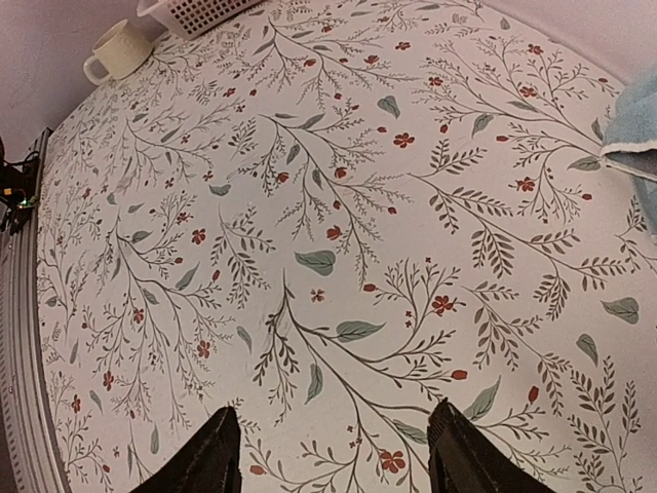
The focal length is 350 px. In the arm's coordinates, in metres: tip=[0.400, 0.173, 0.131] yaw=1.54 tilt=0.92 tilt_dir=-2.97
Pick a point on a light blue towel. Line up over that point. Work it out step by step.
Light blue towel: at (628, 151)
Spot straight below the gripper: (387, 410)
Error right in the image ≈ 0.218 m
Error up in the image ≈ 0.155 m
Image right, in the arm's axes = (cos(yaw), sin(yaw)) = (cos(1.54), sin(1.54)) = (0.031, 1.000)
Image up, in the arm's axes = (-sin(yaw), cos(yaw)) = (-1.000, 0.031)
Move = error right × image right + error up × image up = 0.218 × (0.031, 1.000) + 0.155 × (-1.000, 0.031) = (-0.148, 0.223) m
Goal = tip + move = (0.400, 0.173) + (-0.148, 0.223) = (0.252, 0.396) m
Length of the move = √((-0.148)² + 0.223²) = 0.268 m
Lined up before moving (within 0.02 m)? 0.268 ≥ 0.02, so no
